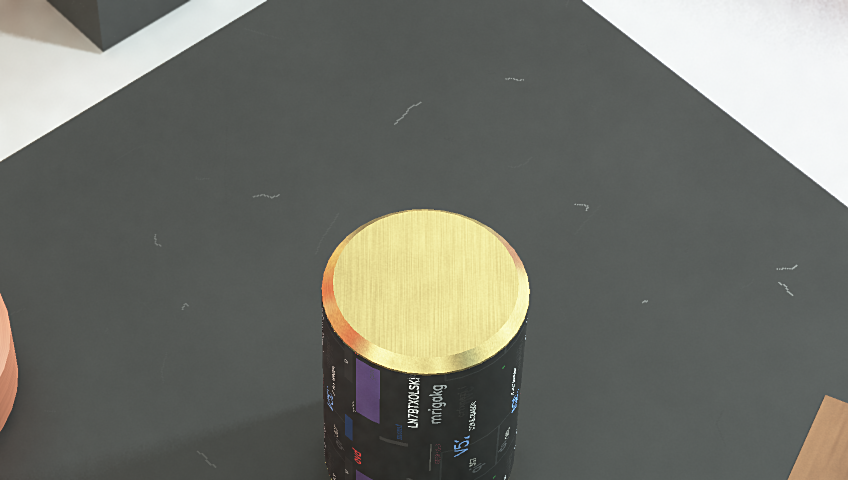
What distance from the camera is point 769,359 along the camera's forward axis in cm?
96.1

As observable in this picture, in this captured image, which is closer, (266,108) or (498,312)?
(498,312)

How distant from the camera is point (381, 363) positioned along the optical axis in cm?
82.4

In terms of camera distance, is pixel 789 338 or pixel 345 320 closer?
pixel 345 320

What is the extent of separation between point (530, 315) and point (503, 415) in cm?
11.0

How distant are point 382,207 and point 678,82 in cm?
15.1

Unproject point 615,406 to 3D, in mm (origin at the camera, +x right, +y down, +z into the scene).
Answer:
(76, 66, 944)

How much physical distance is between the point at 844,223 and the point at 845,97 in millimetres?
1220

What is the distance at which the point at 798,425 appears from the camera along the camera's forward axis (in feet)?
3.086

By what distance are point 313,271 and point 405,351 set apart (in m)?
0.167

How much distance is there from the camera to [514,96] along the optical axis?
104.7cm

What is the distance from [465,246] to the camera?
853 millimetres

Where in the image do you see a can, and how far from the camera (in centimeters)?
[422, 350], 82.3 centimeters

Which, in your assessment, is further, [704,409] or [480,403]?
[704,409]

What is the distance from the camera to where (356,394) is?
0.847 m

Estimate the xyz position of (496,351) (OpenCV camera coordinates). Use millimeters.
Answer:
(25, 39, 828)

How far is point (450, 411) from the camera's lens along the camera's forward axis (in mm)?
842

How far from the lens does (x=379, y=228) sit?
0.857 m
